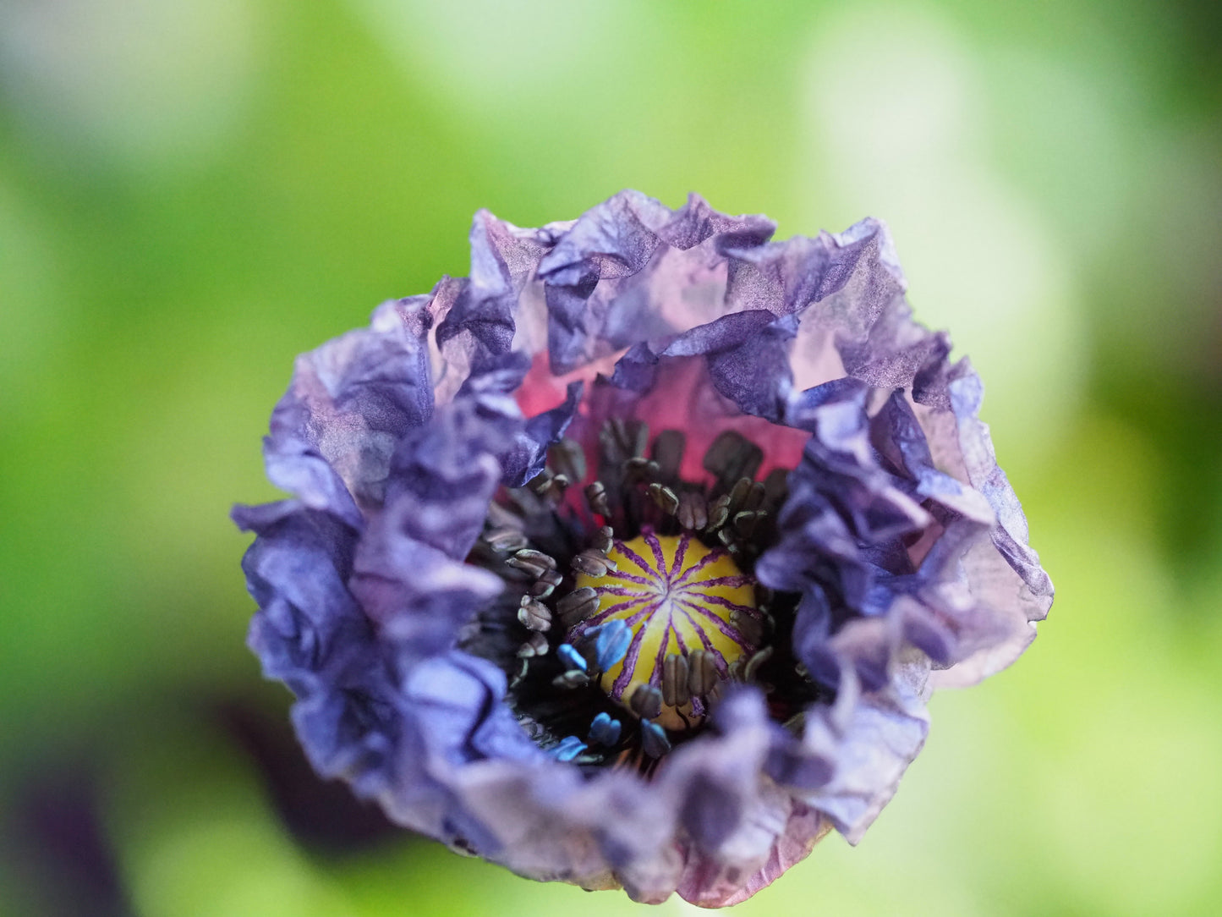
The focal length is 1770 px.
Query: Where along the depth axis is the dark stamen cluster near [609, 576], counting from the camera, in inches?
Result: Estimated at 7.0 inches.
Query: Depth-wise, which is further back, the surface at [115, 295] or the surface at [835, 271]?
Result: Probably the surface at [115, 295].
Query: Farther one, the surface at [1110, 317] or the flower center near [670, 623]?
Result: Probably the surface at [1110, 317].
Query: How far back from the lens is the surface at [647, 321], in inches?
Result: It's about 6.7 inches away.
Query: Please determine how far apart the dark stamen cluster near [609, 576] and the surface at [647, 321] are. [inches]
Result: 1.0 inches or so.
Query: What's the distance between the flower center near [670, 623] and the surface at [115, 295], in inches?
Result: I'd say 2.8 inches.
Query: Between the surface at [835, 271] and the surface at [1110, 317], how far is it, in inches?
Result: Straight line: 2.7 inches.
